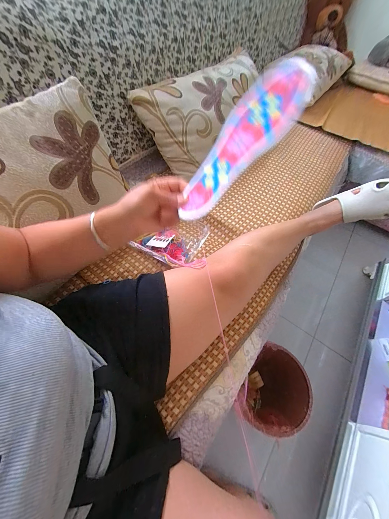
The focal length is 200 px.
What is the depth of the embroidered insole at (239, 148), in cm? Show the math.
Opposite edges: (308, 62), (179, 217)
Real size ≈ 28.5 cm
Size in the image = √((308 − 179)² + (217 − 62)²) = 202 px
Distance from the camera = focal length × real size ÷ size in the image = 200 × 28.5 ÷ 202 = 28.2 cm
